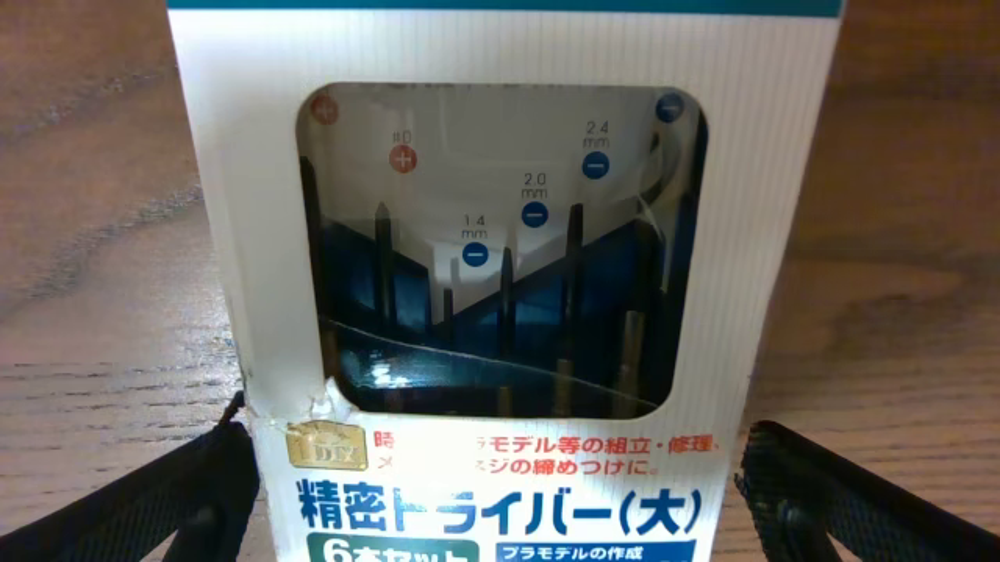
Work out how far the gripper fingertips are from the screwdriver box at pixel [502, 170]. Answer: It's 0.054 m.
